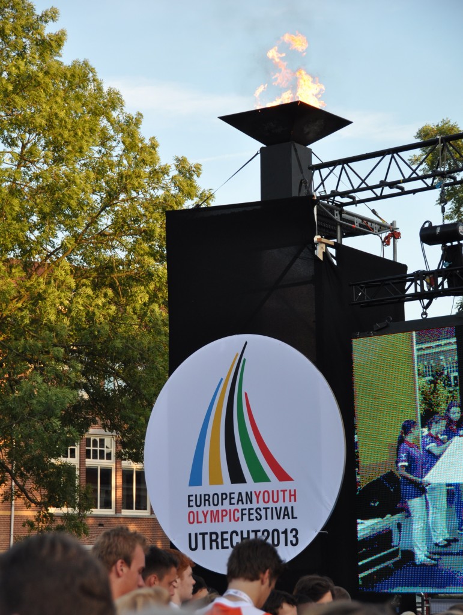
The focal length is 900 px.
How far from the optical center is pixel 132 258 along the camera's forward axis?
1947cm

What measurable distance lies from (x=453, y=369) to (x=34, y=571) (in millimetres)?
8246

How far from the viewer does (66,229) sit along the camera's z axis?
59.8ft

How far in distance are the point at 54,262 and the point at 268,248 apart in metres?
8.71

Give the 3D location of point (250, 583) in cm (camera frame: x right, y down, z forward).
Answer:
(9, 125, 410)

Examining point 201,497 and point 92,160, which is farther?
point 92,160

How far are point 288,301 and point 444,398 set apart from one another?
2.15m

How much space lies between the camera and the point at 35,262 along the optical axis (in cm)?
1853

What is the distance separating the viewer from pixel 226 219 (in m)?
10.8

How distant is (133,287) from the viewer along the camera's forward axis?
63.1 ft

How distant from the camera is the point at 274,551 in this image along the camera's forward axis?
430 cm

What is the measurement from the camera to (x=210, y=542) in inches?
392

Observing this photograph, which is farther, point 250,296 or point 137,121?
point 137,121

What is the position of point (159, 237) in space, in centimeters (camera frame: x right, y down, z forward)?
(-157, -152, 1958)

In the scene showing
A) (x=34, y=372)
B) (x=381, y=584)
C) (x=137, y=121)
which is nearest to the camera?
(x=381, y=584)

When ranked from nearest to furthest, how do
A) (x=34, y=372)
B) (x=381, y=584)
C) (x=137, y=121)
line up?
(x=381, y=584) → (x=34, y=372) → (x=137, y=121)

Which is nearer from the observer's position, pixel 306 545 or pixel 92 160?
pixel 306 545

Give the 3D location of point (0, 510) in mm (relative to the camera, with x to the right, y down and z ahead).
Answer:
(-7838, 6909, 30641)

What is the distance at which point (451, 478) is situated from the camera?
357 inches

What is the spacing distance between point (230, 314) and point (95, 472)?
990 inches

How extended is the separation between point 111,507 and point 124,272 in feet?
58.6

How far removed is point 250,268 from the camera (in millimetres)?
10617

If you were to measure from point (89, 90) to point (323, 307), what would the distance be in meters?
11.8
